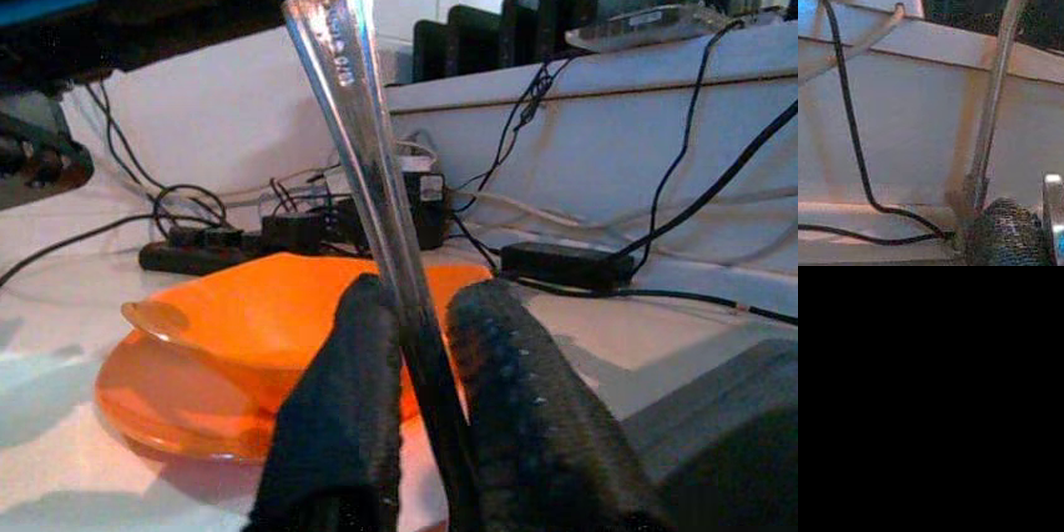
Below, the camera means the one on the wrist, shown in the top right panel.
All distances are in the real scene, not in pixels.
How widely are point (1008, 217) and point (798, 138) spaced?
1.526 ft

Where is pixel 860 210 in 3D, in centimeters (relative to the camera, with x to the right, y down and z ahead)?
(-7.2, 8.3, 56.7)

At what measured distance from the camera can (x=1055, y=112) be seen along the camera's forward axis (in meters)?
0.654

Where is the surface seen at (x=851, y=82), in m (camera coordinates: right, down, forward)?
(-0.075, -0.047, 0.534)

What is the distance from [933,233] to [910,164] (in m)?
0.082

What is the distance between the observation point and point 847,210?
56.1cm

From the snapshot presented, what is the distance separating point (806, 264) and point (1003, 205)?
1.429 ft

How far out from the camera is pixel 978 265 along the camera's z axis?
7.5 cm

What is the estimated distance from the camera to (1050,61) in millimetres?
619

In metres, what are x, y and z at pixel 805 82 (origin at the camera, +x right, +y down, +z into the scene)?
(-0.114, -0.045, 0.516)

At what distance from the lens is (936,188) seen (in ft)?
1.982

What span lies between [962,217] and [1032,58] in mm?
201

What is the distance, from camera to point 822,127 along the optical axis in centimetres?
53.4

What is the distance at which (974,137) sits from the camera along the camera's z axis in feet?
1.985

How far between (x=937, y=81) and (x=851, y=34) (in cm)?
10.9

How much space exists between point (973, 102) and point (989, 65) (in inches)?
1.74

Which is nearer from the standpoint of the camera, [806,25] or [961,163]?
[806,25]

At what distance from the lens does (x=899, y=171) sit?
58.1 centimetres

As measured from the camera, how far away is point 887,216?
1.877 ft
